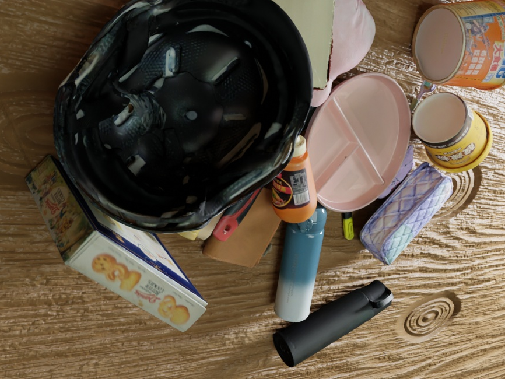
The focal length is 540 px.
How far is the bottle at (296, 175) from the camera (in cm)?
75.6
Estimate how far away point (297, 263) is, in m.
0.858
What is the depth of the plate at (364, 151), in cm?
85.3
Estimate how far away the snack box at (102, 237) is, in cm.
60.5
